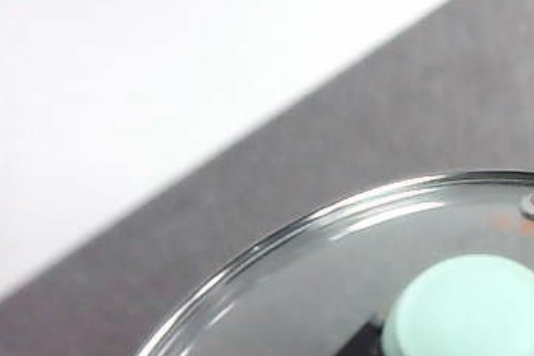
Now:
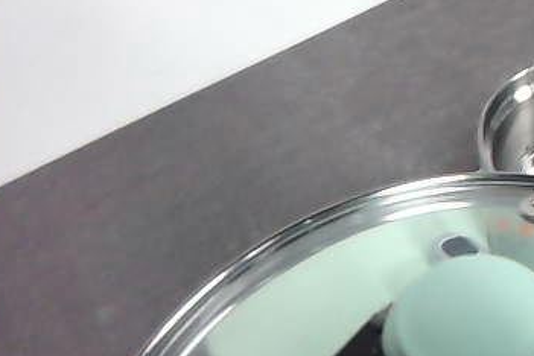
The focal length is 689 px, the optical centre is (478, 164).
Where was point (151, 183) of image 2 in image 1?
out of view
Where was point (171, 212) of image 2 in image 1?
out of view
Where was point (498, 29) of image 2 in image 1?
hidden
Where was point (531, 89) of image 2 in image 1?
out of view
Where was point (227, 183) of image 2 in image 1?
out of view
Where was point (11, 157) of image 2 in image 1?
out of view
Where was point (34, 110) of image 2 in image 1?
out of view
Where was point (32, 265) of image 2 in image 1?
out of view
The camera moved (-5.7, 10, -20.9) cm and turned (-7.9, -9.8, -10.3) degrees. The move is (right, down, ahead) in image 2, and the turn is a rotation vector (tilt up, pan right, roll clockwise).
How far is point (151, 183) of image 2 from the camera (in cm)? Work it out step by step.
In image 1: out of view, so can't triangulate
Depth ≈ 61.1 cm
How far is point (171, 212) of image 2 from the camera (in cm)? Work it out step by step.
In image 1: out of view, so can't triangulate
Depth ≈ 58.7 cm
